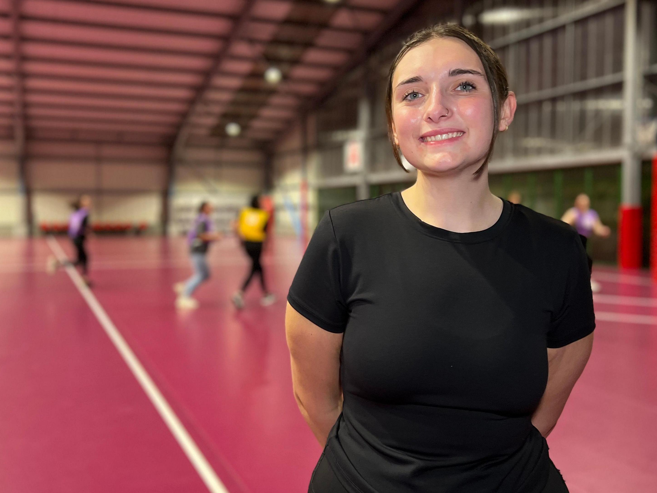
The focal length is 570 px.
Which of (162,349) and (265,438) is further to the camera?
(162,349)

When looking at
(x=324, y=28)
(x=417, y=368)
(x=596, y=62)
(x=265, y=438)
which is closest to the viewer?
(x=417, y=368)

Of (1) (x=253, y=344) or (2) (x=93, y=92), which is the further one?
(2) (x=93, y=92)

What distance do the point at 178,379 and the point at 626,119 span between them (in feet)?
45.9

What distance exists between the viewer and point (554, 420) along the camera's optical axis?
1693mm

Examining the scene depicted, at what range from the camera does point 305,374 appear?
1523 millimetres

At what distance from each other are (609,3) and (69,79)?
69.9ft

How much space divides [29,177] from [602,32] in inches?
1176

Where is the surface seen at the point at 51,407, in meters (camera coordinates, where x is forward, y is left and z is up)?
(4.46, 2.23, -1.29)

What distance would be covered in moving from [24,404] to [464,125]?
450 centimetres

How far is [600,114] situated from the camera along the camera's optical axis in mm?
16238

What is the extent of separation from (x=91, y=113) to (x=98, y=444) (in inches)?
1140

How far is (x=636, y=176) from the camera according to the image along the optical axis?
1509 cm

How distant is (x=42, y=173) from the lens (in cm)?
3268

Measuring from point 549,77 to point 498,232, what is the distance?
18.5 meters

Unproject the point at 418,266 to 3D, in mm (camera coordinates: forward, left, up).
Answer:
(1345, -207, -46)

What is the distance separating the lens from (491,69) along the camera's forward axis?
1444mm

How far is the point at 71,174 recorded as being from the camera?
109 ft

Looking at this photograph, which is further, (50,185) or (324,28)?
(50,185)

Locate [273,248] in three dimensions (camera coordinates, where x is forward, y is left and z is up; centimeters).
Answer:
(2349, 228, -7)

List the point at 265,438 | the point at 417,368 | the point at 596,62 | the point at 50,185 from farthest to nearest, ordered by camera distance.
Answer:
the point at 50,185, the point at 596,62, the point at 265,438, the point at 417,368

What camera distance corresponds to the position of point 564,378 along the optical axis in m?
1.58

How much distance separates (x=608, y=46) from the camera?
16.0 m
